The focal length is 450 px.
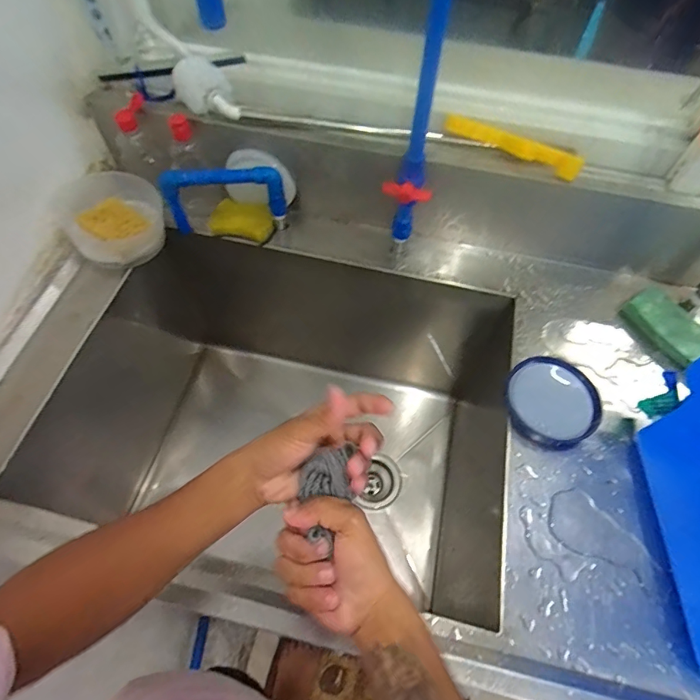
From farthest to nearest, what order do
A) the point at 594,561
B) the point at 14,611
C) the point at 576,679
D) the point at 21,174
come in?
the point at 21,174 → the point at 594,561 → the point at 576,679 → the point at 14,611

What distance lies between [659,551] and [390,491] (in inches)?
20.07

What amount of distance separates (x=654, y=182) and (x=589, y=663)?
0.650m

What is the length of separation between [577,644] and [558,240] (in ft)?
1.830

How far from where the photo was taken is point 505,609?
489 mm

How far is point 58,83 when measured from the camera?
2.202 feet

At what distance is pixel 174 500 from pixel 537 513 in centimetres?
41.3

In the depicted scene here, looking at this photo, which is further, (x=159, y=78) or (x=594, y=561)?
(x=159, y=78)

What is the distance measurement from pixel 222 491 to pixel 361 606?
150 mm

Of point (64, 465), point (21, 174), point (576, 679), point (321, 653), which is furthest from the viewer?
point (321, 653)

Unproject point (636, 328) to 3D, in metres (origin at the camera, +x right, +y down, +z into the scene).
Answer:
(0.436, -0.033, 0.685)

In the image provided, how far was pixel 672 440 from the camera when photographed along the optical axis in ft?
1.680

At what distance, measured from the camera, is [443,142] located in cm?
67.0

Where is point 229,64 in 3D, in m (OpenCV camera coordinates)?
(-0.180, -0.425, 0.671)

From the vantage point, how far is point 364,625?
344mm

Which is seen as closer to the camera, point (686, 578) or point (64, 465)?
point (686, 578)

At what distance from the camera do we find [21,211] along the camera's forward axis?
638 millimetres

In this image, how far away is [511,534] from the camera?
1.736 feet

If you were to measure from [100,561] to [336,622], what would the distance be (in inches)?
7.68

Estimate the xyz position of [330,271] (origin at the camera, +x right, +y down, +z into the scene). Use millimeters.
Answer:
(-46, -189, 1075)

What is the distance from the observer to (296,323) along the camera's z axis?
3.857 feet

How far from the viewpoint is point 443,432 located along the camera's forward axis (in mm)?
995

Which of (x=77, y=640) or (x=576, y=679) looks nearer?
(x=77, y=640)
